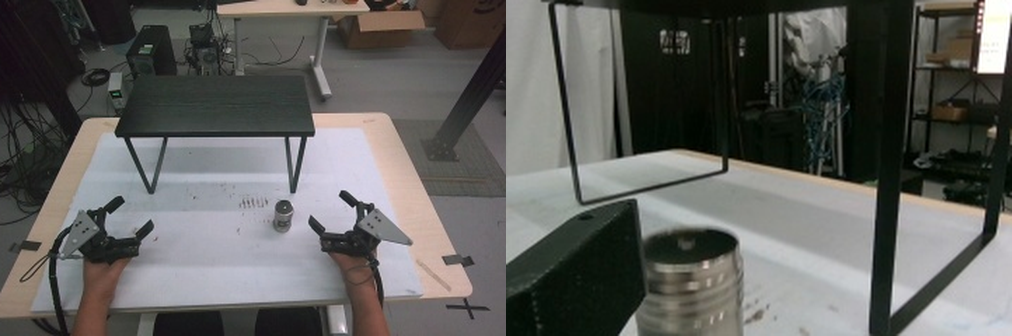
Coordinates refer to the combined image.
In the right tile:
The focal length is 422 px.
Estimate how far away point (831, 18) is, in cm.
276.4
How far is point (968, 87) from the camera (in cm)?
316.4
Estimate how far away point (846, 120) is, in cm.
262.9
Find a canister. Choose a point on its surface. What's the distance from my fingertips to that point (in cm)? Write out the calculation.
Where the fingertips would meet: at (841, 213), depth: about 11.2 cm
Canister: at (692, 327), depth: about 14.5 cm
Ahead = object depth - fingertip depth = 14.5 - 11.2 = 3.3 cm
Right of the fingertips: about -4.9 cm
Down from the fingertips: about 4.1 cm
Total distance = sqrt(ahead^2 + right^2 + down^2) = sqrt(3.3^2 + (-4.9)^2 + 4.1^2) = 7.2 cm
